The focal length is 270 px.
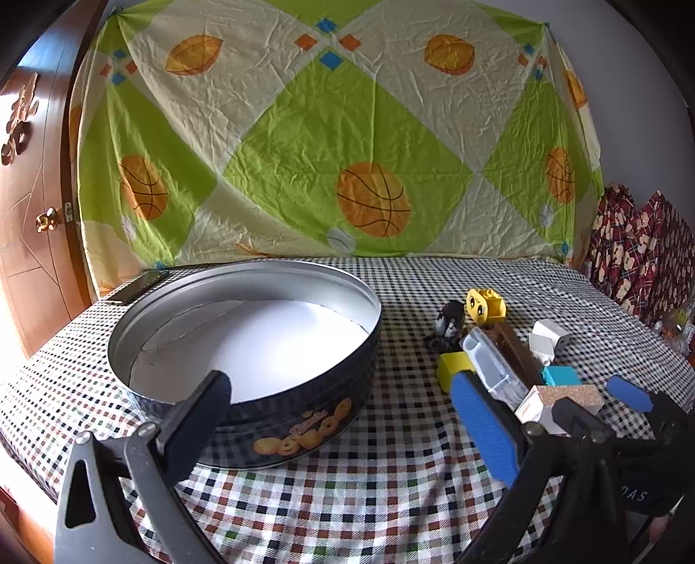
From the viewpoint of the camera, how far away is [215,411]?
9.1 cm

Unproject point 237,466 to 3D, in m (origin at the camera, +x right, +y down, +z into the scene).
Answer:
(-0.069, 0.116, 0.145)

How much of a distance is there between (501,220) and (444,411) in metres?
0.540

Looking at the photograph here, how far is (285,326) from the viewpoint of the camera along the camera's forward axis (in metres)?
0.317

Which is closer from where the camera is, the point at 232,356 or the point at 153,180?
the point at 232,356

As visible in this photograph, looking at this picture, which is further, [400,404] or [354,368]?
[400,404]

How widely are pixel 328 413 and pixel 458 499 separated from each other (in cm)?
10.9

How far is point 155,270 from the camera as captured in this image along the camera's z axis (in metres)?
0.527

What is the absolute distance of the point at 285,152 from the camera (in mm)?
455

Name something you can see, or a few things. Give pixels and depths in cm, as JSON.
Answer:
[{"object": "basketball-print sheet", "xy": [347, 143], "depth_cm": 45.6}, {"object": "round cookie tin", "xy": [303, 416], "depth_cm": 14.9}]

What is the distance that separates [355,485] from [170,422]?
5.09 inches

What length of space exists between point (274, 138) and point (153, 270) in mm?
413

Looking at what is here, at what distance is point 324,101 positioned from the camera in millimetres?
413

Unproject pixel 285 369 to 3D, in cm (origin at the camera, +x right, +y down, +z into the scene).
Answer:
(-5.3, 7.0, 24.6)

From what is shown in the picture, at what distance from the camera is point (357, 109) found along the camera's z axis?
426 millimetres

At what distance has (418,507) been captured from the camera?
0.392 ft

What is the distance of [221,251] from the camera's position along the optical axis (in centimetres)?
54.5

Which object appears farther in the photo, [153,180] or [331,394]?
[153,180]
